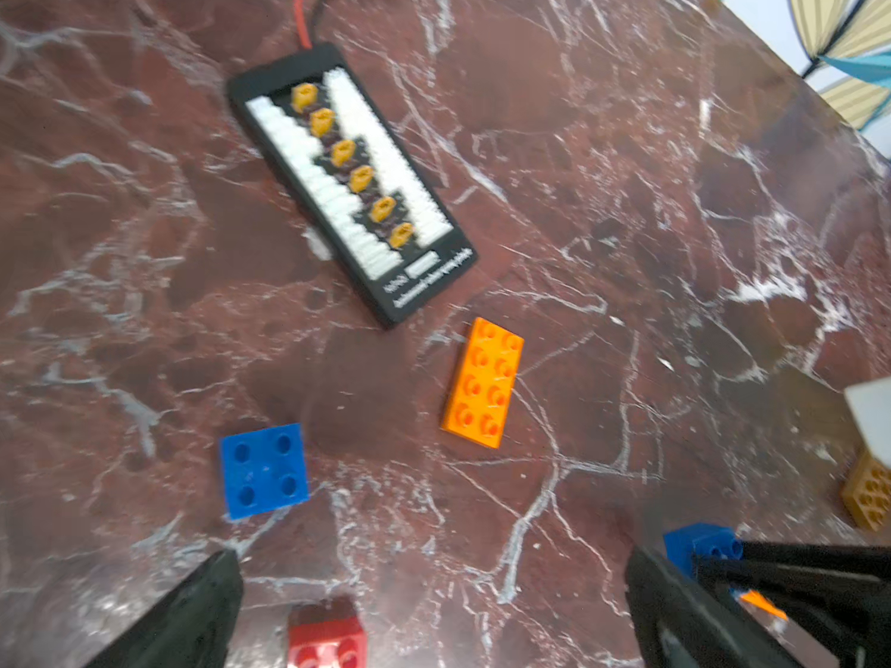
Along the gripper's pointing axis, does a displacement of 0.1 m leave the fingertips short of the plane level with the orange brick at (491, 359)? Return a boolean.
True

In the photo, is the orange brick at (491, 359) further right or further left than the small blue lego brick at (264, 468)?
Right

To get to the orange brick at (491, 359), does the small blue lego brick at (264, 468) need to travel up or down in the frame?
Up

